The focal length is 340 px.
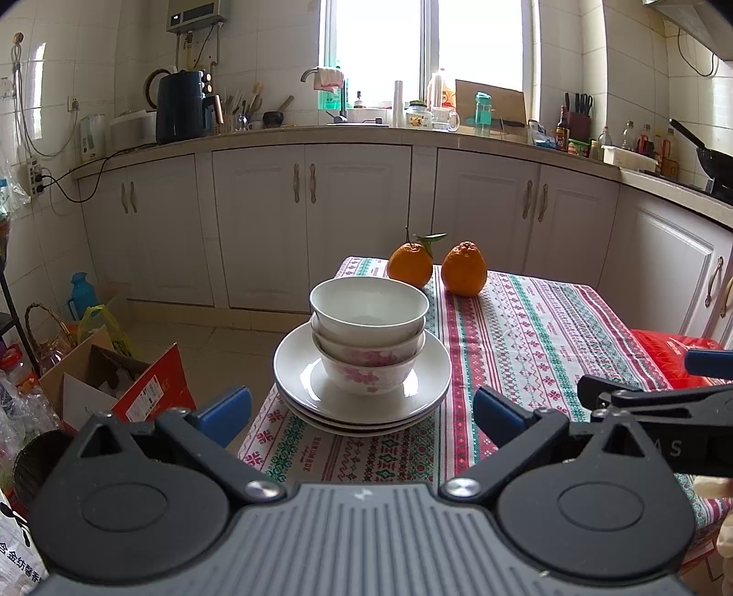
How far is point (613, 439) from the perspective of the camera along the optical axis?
6.7 centimetres

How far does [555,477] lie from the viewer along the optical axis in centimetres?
5.3

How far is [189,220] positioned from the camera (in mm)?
1253

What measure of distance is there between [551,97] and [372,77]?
0.92 meters

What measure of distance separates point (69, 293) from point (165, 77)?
105.6 centimetres

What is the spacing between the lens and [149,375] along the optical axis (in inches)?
26.46

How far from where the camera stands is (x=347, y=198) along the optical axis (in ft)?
3.83

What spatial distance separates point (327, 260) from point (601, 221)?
110.9 centimetres

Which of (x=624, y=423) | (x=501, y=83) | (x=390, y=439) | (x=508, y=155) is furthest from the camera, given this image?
(x=501, y=83)

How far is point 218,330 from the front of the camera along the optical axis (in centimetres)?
147.1

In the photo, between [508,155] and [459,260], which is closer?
[459,260]

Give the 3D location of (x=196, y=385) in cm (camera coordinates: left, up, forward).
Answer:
(62.9, -29.2, 115.9)

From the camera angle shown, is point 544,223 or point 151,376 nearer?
point 151,376

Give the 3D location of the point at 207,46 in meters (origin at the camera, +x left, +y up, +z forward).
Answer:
(0.824, 1.381, 1.263)

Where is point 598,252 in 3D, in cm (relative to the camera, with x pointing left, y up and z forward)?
(-95.6, 22.5, 113.8)

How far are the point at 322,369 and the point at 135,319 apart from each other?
1.61 meters

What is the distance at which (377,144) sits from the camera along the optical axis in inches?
41.92

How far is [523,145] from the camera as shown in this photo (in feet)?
3.19

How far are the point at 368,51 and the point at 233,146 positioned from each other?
0.90 meters

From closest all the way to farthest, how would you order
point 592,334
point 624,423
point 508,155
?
1. point 624,423
2. point 592,334
3. point 508,155

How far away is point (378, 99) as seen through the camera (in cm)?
145.8

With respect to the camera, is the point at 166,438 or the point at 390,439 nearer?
the point at 166,438

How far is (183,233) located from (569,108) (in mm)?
1897
